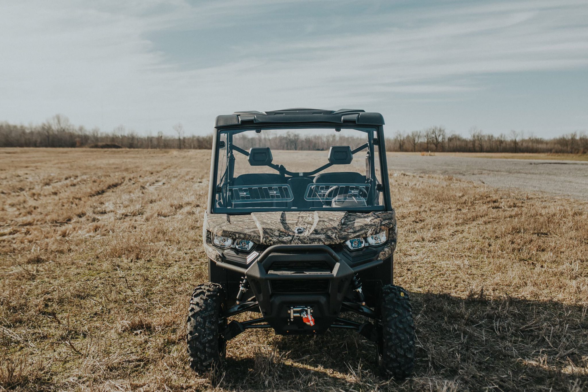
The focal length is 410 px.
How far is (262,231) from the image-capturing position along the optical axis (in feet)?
10.7

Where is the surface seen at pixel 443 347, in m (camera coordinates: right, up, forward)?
(1.48, -1.50, 4.03)

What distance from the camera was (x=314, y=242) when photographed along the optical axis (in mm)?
3176

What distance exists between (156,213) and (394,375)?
9687mm

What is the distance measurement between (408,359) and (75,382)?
2841 millimetres

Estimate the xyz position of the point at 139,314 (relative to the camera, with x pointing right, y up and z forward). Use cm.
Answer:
(-184, -141, 485)

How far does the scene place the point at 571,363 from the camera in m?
3.71

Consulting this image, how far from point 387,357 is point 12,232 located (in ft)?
33.6

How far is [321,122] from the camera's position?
389 centimetres

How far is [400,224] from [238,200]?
6.70 metres

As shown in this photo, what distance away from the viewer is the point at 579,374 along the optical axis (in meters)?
3.55

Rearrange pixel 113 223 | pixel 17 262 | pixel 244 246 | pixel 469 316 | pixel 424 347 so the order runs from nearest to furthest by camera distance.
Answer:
pixel 244 246
pixel 424 347
pixel 469 316
pixel 17 262
pixel 113 223

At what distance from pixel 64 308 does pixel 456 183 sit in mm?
14801

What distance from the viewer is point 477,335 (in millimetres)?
4289

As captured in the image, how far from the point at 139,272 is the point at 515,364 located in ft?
17.7

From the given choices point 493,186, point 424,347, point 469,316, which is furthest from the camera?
point 493,186

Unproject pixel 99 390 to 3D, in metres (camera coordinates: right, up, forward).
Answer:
(-1.60, -1.59, 3.34)

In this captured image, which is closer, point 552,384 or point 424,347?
point 552,384

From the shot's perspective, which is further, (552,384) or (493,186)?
(493,186)

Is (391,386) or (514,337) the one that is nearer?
(391,386)

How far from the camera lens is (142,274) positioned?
6.48 metres

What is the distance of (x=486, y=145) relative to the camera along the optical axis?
256 feet

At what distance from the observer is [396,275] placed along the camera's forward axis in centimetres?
633
